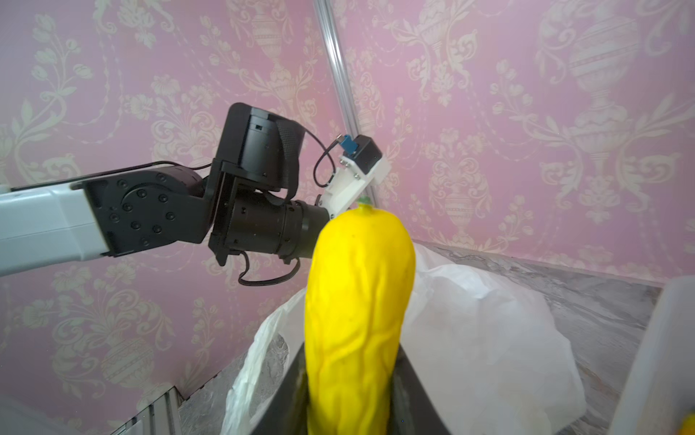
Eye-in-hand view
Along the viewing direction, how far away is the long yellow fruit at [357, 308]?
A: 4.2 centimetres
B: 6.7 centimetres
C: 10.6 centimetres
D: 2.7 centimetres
B: 6.7 centimetres
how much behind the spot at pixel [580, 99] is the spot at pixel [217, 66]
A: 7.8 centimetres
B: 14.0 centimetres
B: 14.0 centimetres
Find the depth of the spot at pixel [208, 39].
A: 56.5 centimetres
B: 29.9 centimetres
A: 56.5 centimetres
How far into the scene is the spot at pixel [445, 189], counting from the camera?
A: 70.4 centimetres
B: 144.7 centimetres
A: 70.4 centimetres
